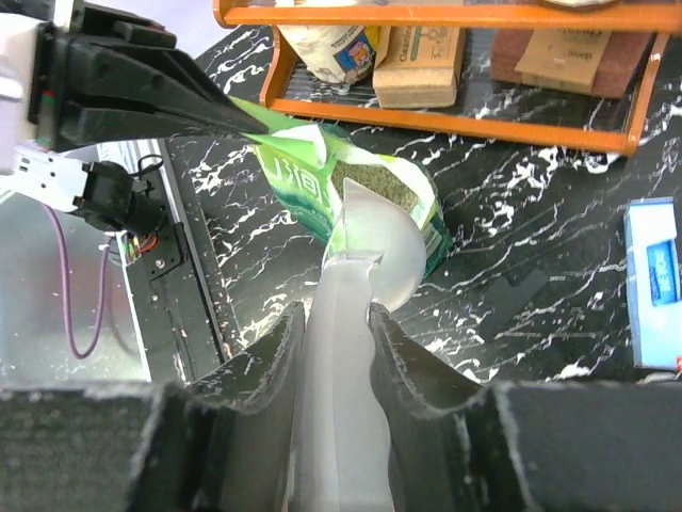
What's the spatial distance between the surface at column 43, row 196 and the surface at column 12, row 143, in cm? My estimate is 40.5 centimeters.
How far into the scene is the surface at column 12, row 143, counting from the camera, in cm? About 18.5 centimeters.
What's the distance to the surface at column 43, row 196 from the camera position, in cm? The depth is 51.8 centimeters.
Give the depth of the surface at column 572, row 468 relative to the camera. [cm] Roughly 3.0 centimeters from the viewpoint.
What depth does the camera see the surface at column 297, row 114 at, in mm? It's 614 millimeters away.
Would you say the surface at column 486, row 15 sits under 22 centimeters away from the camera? no
